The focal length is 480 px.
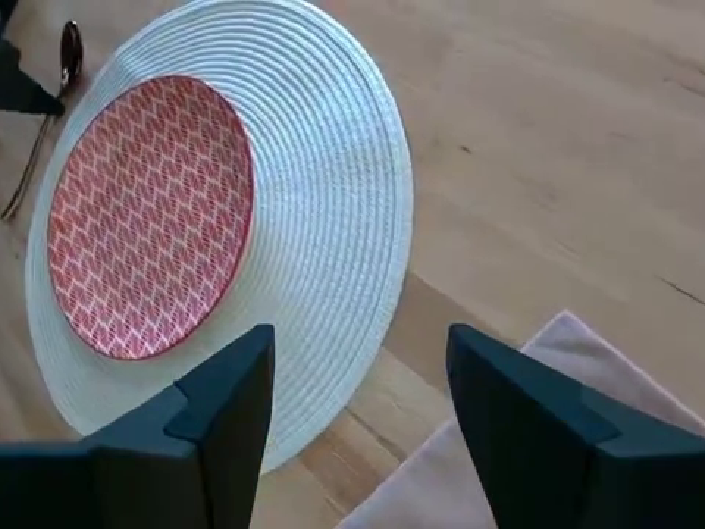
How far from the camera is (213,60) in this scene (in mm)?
360

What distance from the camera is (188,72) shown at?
1.211 ft

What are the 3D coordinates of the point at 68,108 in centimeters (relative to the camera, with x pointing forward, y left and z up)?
(43.6, 27.0, 14.9)

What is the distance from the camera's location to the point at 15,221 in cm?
44.8

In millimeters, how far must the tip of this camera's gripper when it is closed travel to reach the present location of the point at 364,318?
169

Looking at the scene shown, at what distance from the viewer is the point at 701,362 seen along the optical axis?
0.21 m

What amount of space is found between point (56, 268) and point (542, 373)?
1.313 ft

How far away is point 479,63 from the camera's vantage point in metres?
0.28

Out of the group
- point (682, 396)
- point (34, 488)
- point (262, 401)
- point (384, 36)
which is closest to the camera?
point (34, 488)

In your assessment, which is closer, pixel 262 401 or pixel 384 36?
pixel 262 401

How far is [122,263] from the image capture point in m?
0.36

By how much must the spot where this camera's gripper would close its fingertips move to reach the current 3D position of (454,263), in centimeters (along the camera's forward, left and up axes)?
(15.3, -5.1, 1.9)

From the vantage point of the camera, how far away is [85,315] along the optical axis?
357mm

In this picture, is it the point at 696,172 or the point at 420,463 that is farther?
the point at 420,463

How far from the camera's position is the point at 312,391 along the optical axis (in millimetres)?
285

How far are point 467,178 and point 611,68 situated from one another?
86 mm

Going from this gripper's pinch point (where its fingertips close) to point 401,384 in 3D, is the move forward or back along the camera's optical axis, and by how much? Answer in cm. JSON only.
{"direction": "forward", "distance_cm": 15.5}

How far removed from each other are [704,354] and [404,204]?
0.16 metres

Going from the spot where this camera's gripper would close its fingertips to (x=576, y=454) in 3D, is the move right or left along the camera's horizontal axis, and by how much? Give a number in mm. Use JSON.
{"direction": "right", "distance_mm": 25}

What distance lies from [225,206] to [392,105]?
12.9 cm

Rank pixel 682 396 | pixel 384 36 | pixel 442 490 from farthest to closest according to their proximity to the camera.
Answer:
pixel 384 36
pixel 442 490
pixel 682 396

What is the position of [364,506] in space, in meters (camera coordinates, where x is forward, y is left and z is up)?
(0.261, -0.007, -0.132)

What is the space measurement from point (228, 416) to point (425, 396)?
8.10 inches

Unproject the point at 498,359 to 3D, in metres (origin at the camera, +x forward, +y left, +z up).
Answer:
(0.088, -0.026, -0.017)

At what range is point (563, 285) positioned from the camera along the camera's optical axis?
239 millimetres

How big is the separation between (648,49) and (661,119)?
0.04 m

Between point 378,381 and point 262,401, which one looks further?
point 378,381
